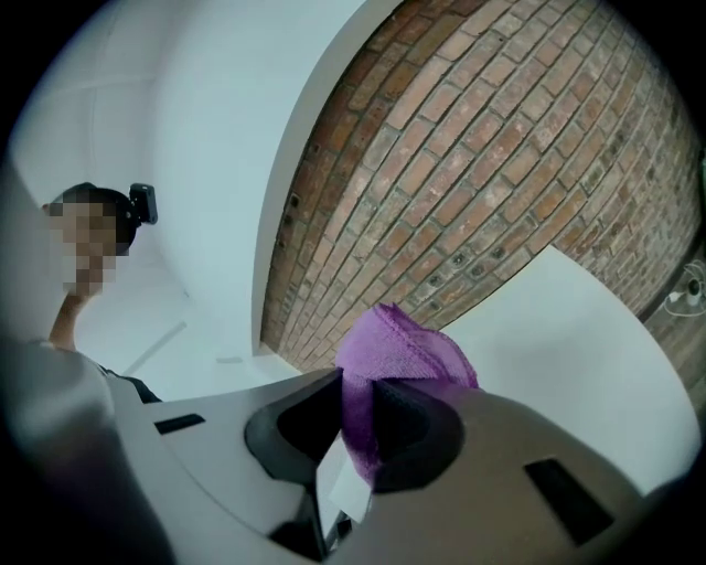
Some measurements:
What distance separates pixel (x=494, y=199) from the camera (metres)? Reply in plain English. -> The range from the camera to pixel (x=494, y=199) is 0.311 metres.
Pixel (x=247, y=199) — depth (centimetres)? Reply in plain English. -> The depth of pixel (x=247, y=199) is 40.1 centimetres.
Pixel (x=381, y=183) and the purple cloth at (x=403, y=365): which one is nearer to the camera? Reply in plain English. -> Of the purple cloth at (x=403, y=365) and pixel (x=381, y=183), the one nearer the lens is the purple cloth at (x=403, y=365).
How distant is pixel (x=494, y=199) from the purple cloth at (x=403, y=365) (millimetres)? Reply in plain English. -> A straight line from the purple cloth at (x=403, y=365) to pixel (x=494, y=199) would be 463 millimetres long.
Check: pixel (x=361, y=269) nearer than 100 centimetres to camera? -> Yes
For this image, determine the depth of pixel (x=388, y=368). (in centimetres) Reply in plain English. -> Seen from the camera, pixel (x=388, y=368) lies at a depth of 7.7 centimetres.
